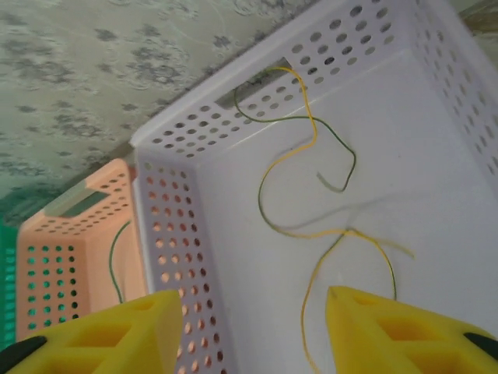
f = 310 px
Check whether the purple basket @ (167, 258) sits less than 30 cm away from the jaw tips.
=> Yes
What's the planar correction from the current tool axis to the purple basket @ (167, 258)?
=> Left by 7.1 cm, down by 9.4 cm
